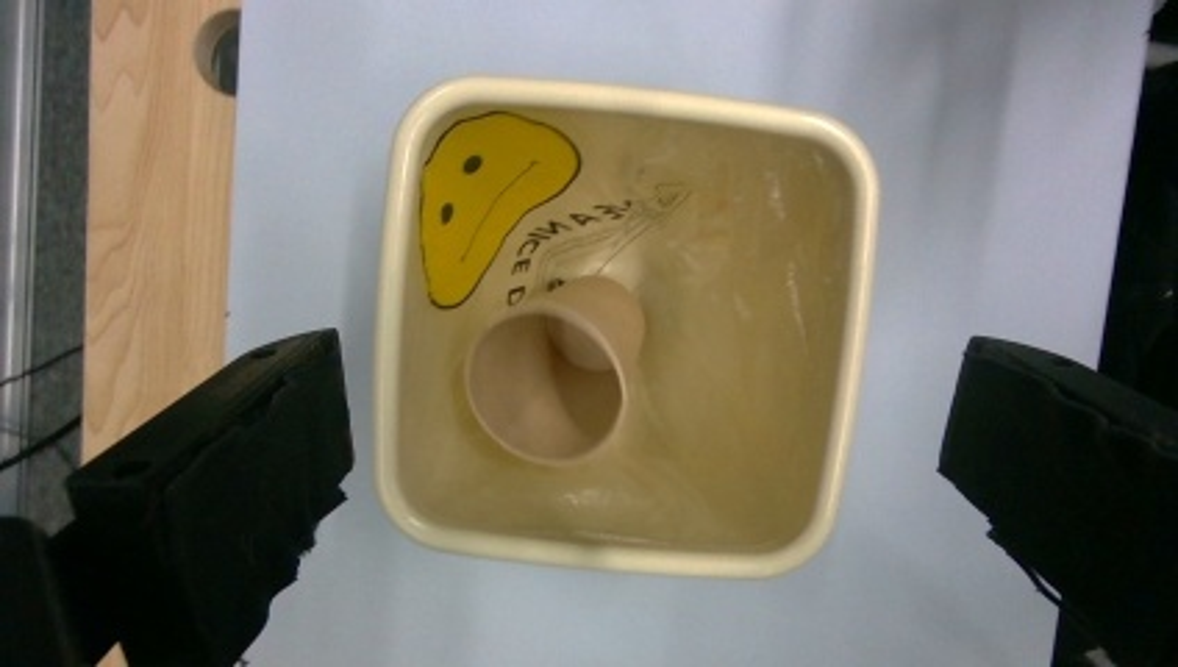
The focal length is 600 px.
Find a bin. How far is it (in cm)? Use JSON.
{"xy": [629, 554], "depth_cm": 20.0}
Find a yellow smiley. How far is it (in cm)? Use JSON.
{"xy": [487, 195], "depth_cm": 23.8}
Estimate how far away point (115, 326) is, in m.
0.357
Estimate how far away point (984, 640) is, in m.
0.354
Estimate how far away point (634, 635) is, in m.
0.353
